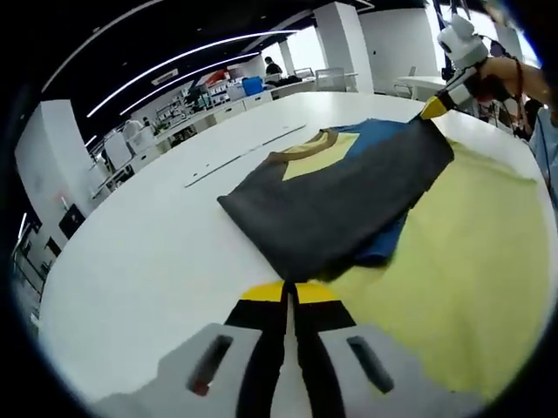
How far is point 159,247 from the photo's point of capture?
0.647 feet

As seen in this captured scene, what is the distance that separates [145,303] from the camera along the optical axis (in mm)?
132

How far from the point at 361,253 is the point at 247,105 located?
235.5 cm

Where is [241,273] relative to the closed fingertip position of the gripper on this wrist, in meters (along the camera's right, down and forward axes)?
(-0.035, 0.007, 0.020)

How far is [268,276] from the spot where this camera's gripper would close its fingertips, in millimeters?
18

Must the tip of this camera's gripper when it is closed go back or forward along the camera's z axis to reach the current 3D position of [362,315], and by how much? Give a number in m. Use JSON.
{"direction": "back", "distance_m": 0.032}

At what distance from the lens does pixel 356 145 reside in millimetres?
258

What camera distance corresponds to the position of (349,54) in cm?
285.3

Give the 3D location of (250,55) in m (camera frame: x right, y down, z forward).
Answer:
(-1.392, -5.702, 5.203)

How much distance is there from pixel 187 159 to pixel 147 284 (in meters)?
0.40

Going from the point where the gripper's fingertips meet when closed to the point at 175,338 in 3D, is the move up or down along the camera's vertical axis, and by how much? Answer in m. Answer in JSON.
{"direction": "down", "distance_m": 0.061}

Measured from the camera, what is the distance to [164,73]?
361.4cm

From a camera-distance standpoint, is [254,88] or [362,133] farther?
[254,88]

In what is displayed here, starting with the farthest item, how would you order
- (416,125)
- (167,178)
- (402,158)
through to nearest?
(167,178) > (416,125) > (402,158)

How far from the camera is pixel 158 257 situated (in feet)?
0.60

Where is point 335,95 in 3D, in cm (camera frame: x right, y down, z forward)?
(20.9, -47.5, 68.0)

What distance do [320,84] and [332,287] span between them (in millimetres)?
2953

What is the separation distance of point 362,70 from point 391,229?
15.250ft

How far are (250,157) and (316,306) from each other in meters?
0.30

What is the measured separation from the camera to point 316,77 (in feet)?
7.68

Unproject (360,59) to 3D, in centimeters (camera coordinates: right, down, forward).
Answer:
(168.3, -332.9, 298.7)

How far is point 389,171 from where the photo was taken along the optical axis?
0.582ft

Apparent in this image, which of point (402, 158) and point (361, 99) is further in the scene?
point (361, 99)

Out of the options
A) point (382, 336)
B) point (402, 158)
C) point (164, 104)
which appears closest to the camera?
point (382, 336)

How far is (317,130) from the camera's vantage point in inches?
14.04

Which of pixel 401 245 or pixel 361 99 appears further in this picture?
pixel 361 99

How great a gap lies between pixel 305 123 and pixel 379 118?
177 millimetres
